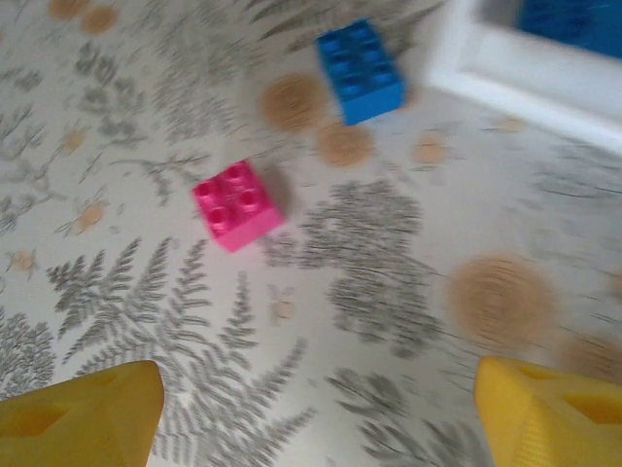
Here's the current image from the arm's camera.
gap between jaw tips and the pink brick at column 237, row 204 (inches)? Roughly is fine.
4
